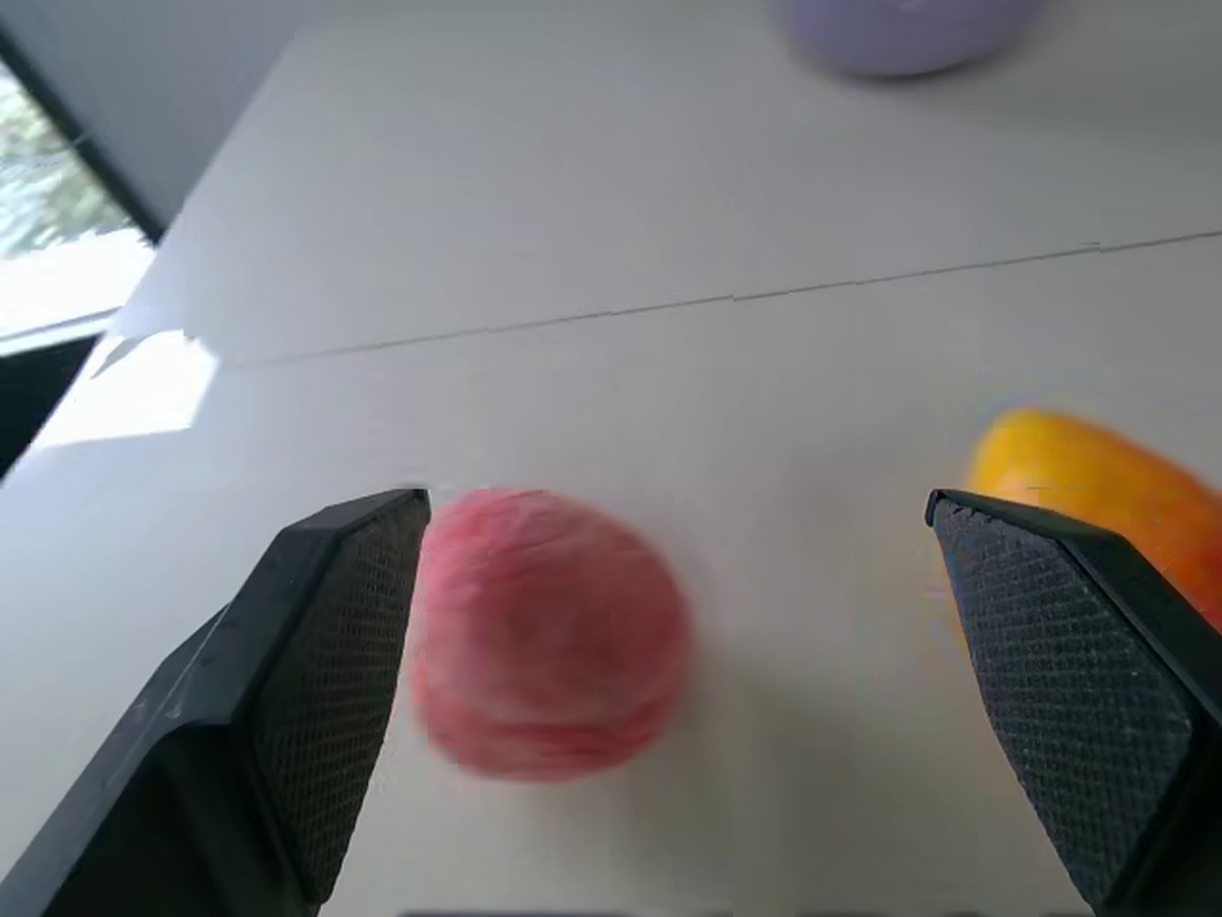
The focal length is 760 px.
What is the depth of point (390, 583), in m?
0.089
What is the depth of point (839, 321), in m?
0.249
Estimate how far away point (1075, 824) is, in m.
0.071
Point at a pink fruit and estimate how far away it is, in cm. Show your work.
Location: (550, 631)
Opposite edges: (544, 781), (560, 495)
Size in the image = √((560 - 544)² + (781 - 495)²) = 286 px
Actual size ≈ 5.8 cm
Depth = focal length × actual size / size in the image = 760 × 5.8 / 286 = 15.4 cm
